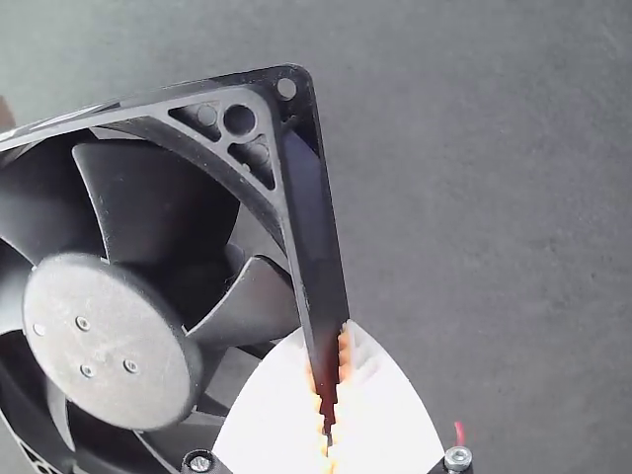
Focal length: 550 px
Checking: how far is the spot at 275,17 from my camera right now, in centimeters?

33.9 cm

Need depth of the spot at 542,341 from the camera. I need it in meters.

0.283 m

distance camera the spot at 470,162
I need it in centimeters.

29.6 cm

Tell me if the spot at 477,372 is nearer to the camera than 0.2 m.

No

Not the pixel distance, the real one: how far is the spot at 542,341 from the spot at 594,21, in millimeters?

195 mm

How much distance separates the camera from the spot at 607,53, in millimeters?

259 mm

